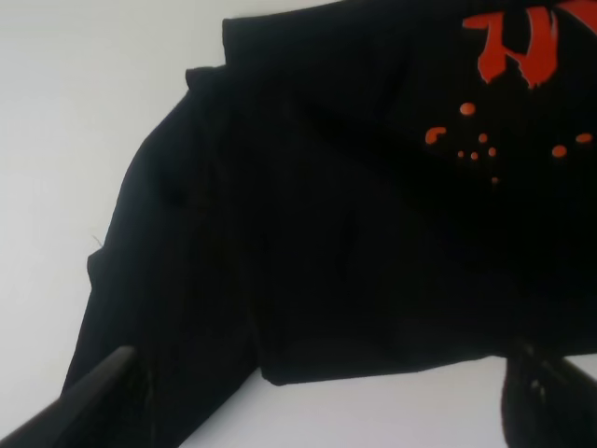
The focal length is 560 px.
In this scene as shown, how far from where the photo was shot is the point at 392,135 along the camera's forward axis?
23.9 centimetres

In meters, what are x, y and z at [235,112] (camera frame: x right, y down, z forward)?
(-0.029, -0.050, 0.244)

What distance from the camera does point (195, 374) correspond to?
252 millimetres

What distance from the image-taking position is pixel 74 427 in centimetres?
8.9

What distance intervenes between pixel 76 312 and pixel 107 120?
0.093m

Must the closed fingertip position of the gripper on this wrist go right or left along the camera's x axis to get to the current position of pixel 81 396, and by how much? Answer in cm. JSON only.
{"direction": "left", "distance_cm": 4.1}

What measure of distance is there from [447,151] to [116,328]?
0.539 feet

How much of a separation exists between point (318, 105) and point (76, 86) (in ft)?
0.357

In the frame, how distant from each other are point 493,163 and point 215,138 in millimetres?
116

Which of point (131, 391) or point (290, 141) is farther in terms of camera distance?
point (290, 141)

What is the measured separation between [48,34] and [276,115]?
107mm

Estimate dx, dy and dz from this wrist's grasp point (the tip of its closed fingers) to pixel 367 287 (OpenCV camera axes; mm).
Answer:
(23, -6, 110)

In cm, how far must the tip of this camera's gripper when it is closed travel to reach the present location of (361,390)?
14.9

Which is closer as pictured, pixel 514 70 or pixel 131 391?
pixel 131 391

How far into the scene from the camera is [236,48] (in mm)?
244

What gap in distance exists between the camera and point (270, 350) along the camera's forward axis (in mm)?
239

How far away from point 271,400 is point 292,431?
0.062 feet

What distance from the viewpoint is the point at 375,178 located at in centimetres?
23.4

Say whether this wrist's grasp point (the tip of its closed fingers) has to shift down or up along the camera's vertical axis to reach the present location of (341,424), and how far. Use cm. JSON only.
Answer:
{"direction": "down", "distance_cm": 6.3}

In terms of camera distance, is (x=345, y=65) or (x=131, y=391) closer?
(x=131, y=391)

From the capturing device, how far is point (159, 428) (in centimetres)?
25.5

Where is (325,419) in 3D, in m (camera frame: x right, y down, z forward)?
(0.010, 0.091, 0.270)

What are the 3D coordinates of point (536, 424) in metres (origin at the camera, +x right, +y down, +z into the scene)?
(0.044, 0.037, 0.107)

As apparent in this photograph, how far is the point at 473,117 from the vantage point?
9.05 inches

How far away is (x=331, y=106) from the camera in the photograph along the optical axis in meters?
0.242
